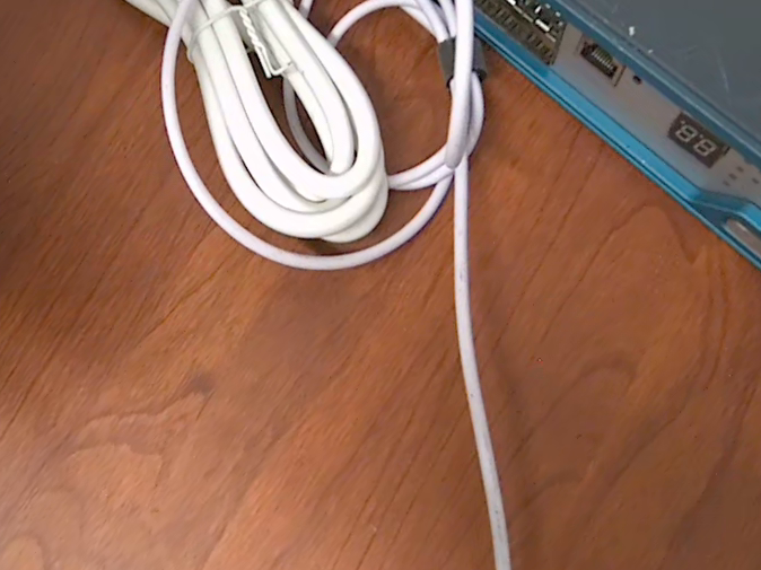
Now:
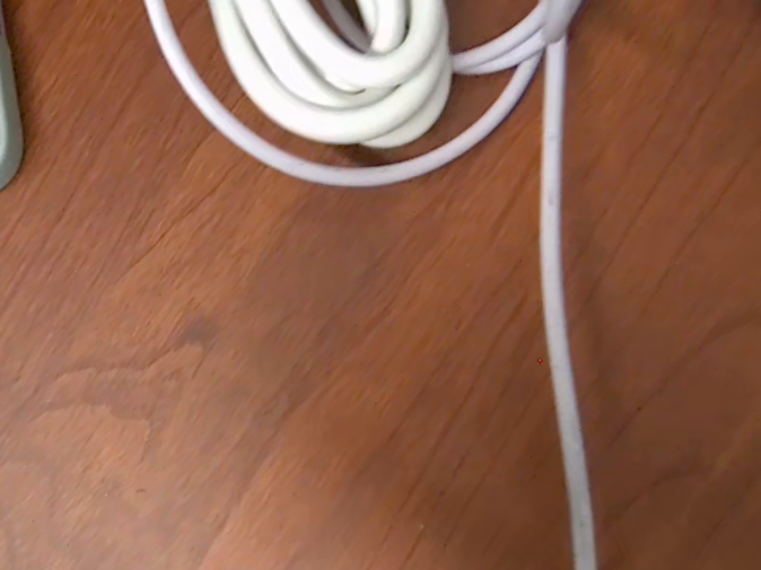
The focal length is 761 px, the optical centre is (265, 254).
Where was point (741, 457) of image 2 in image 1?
[604, 465]
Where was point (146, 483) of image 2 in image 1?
[158, 505]
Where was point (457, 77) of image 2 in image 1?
[392, 191]
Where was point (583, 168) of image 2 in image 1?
[485, 258]
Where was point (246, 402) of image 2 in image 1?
[238, 437]
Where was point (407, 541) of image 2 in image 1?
[363, 540]
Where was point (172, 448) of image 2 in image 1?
[179, 476]
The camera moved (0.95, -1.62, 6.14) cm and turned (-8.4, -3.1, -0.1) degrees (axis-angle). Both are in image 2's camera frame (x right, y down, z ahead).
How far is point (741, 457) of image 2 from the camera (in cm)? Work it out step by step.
Match in image 1: (604, 465)
Lens distortion: small, but non-square pixels can throw off triangulation
Depth ≈ 16.7 cm
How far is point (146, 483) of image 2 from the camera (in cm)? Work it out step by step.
Match in image 1: (158, 505)
Lens distortion: small, but non-square pixels can throw off triangulation
Depth ≈ 19.5 cm
